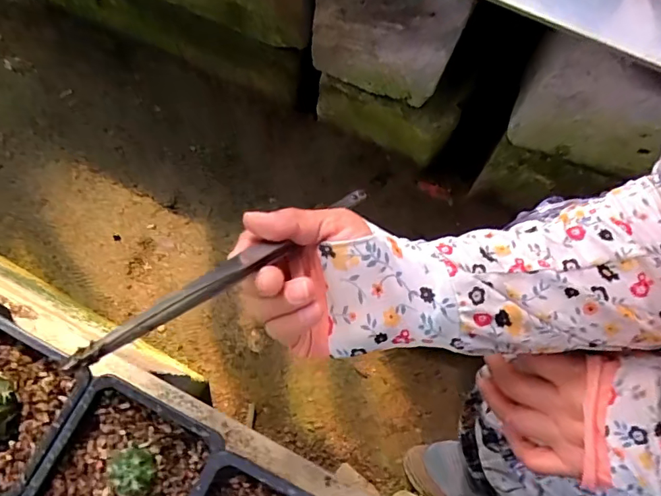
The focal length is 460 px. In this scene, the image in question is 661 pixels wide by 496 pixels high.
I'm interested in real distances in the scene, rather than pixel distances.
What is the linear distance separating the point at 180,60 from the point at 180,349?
571mm

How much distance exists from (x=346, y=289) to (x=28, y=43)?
1.086m

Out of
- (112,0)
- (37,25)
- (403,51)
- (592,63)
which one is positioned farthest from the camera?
(37,25)

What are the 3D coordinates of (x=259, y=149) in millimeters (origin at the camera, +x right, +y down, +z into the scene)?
(-140, -191, 888)

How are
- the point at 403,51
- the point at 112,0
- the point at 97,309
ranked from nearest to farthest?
the point at 403,51 < the point at 97,309 < the point at 112,0

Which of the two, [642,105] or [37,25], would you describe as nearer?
[642,105]

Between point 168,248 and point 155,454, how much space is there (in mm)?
591

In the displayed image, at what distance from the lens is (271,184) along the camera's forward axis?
836 mm

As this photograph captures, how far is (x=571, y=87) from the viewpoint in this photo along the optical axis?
1.951 feet

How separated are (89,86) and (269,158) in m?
0.423

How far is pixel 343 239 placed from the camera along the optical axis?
29.1 centimetres

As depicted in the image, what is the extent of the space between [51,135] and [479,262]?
2.987ft

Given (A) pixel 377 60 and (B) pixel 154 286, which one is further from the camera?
(B) pixel 154 286

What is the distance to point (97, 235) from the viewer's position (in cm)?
82.8

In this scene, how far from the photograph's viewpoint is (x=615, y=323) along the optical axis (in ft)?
0.992

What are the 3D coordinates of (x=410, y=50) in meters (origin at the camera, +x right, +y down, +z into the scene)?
(0.104, -0.262, 0.619)

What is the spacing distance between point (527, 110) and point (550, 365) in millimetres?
441

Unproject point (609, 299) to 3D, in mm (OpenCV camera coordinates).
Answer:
(173, 32, 297)

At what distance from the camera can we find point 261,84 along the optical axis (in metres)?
0.868

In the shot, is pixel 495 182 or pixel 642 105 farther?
pixel 495 182

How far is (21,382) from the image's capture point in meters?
0.304

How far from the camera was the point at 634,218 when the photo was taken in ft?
1.001

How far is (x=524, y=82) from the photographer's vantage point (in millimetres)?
737
